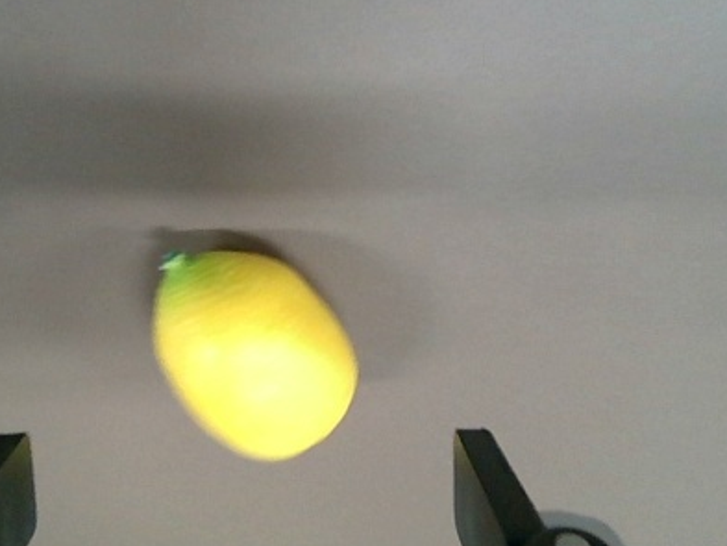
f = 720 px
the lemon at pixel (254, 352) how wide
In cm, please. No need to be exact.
roughly 6 cm
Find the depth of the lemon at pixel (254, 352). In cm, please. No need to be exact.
I'd say 23 cm.
